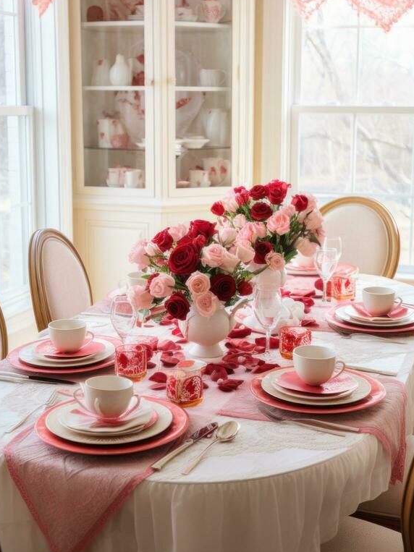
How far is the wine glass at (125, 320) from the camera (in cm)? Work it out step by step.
Edges: (117, 294), (129, 335)
Physical size ≈ 10.3 cm
Size in pixels = √((129 − 117)² + (335 − 294)²) = 43 px
Focal length ≈ 770 px
Distance from the camera = focal length × physical size / size in pixels = 770 × 10.3 / 43 = 184.4 cm
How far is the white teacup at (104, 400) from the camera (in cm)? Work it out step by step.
Edges: (74, 397), (134, 397)
Physical size ≈ 11.1 cm
Size in pixels = 134 − 74 = 60 px
Distance from the camera = focal length × physical size / size in pixels = 770 × 11.1 / 60 = 142.4 cm
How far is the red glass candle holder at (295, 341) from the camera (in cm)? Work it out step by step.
Edges: (291, 327), (291, 359)
Physical size ≈ 8.2 cm
Size in pixels = 359 − 327 = 32 px
Distance from the camera = focal length × physical size / size in pixels = 770 × 8.2 / 32 = 197.3 cm
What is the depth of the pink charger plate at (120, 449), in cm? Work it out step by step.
Edges: (34, 428), (188, 424)
Physical size ≈ 27.9 cm
Size in pixels = √((188 − 34)² + (428 − 424)²) = 154 px
Distance from the camera = focal length × physical size / size in pixels = 770 × 27.9 / 154 = 139.5 cm
